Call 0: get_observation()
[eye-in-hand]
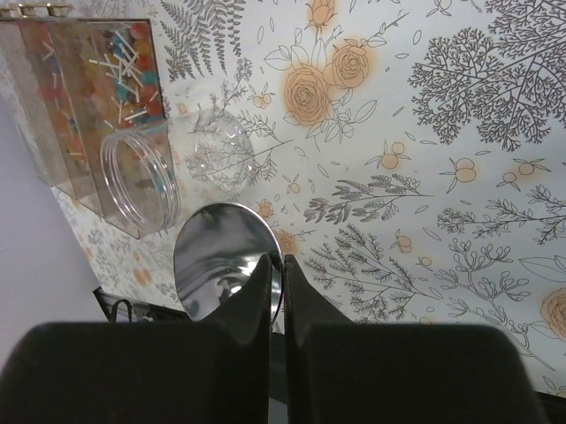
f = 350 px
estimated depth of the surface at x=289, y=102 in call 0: 26.4 cm
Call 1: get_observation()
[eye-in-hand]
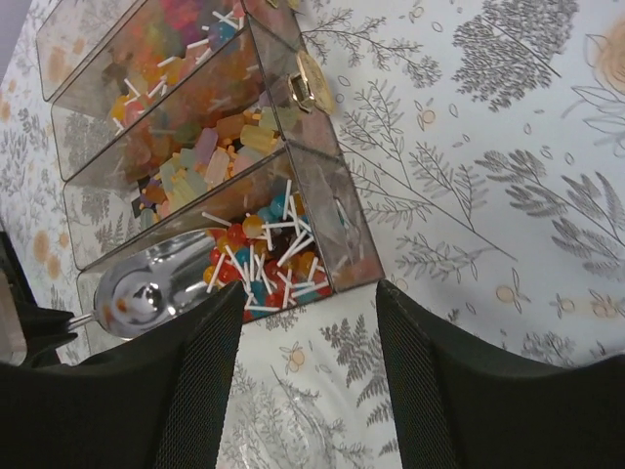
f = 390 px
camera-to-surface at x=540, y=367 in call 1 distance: 6.8 cm
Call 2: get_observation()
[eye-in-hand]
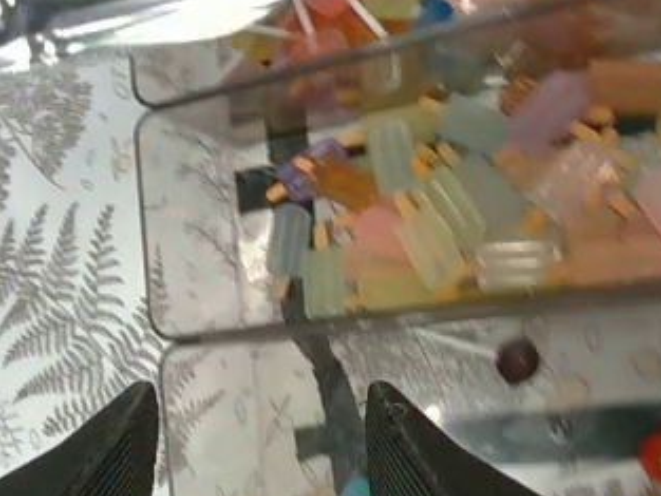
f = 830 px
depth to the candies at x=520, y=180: 27.6 cm
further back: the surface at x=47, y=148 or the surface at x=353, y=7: the surface at x=47, y=148
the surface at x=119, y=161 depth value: 35.4 cm
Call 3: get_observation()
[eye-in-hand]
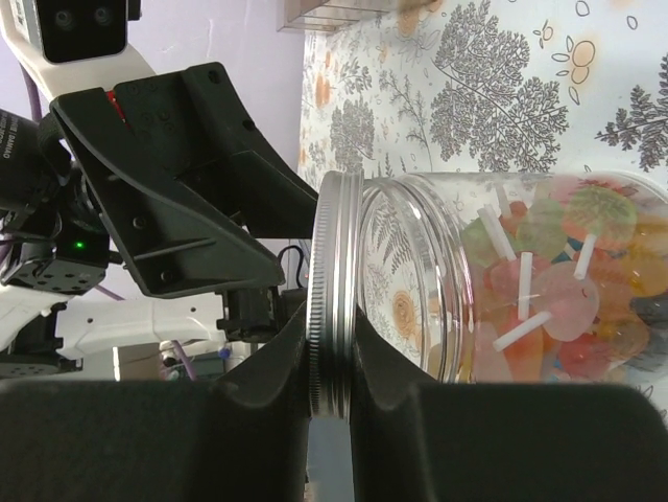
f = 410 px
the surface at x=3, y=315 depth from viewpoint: 36.8 cm
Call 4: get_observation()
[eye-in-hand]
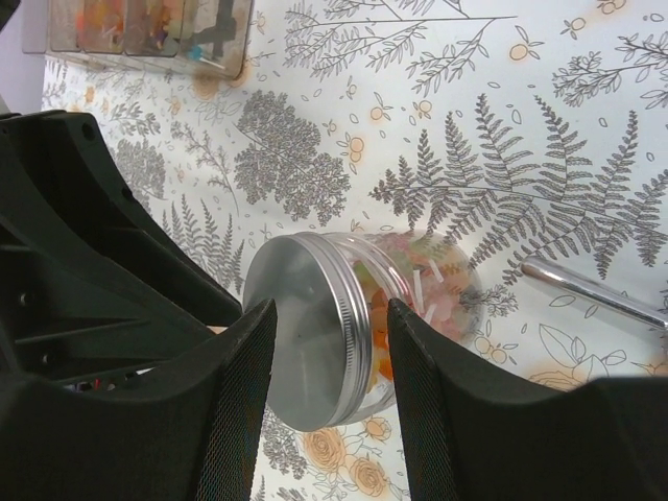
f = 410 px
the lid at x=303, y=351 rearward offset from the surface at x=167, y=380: 8.4 cm
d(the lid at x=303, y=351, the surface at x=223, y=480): 8.1 cm
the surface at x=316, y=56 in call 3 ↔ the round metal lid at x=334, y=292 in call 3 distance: 54.8 cm
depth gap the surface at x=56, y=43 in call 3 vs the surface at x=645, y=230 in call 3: 5.4 cm
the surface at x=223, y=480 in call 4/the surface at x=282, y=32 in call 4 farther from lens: the surface at x=282, y=32 in call 4
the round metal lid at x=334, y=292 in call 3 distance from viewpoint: 10.4 cm
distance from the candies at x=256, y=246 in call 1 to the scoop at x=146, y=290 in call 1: 8.5 cm
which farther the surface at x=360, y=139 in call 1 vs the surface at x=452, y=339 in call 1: the surface at x=360, y=139 in call 1
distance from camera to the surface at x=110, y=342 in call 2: 34.7 cm
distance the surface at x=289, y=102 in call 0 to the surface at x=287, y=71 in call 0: 2.3 cm
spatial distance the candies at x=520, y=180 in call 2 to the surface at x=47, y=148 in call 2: 21.3 cm
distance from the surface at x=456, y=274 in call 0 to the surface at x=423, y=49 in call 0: 14.5 cm
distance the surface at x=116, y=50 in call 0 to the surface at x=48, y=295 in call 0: 67.4 cm
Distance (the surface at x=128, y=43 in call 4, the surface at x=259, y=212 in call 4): 17.6 cm
